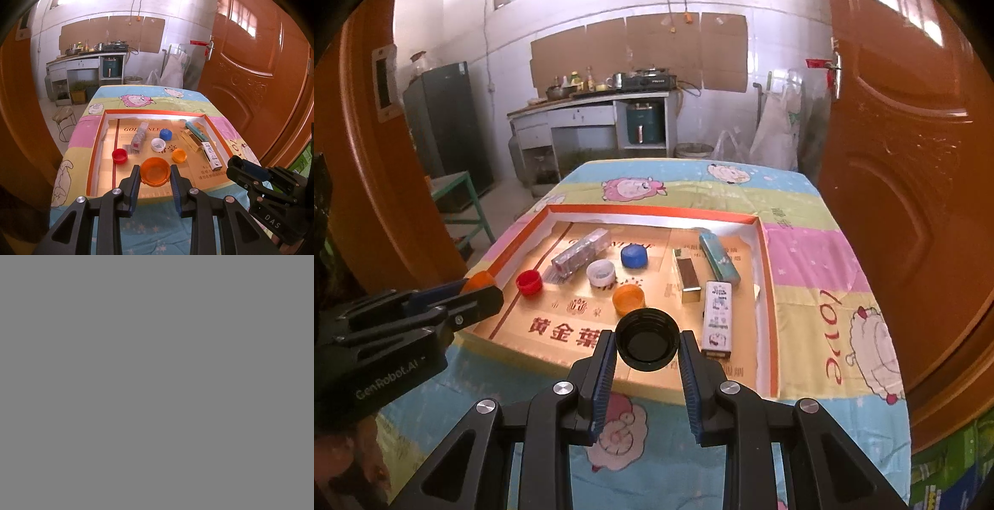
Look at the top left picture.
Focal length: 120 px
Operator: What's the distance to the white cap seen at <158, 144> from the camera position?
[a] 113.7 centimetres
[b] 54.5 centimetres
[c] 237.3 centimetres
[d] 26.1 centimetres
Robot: d
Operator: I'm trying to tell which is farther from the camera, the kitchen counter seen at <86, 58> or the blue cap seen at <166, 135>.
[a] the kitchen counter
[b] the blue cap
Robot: a
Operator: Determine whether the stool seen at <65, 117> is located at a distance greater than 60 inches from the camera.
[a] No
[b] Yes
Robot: a
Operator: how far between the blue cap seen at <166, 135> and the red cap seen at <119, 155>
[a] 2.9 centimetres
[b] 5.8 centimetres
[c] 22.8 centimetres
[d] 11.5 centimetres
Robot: d
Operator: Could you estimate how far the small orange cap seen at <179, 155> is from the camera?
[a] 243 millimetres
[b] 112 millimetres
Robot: a
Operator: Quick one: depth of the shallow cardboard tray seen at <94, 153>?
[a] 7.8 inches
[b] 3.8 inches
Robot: a
